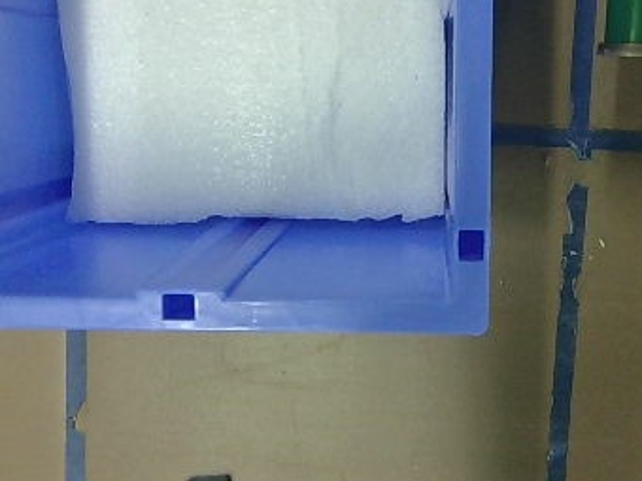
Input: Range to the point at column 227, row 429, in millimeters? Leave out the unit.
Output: 446
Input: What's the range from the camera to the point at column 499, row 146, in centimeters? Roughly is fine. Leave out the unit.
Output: 40
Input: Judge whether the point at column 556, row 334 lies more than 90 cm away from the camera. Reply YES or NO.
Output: NO
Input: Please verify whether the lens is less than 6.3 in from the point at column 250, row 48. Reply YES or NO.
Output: NO
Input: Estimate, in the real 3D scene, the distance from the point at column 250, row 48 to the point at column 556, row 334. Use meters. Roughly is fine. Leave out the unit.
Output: 0.20
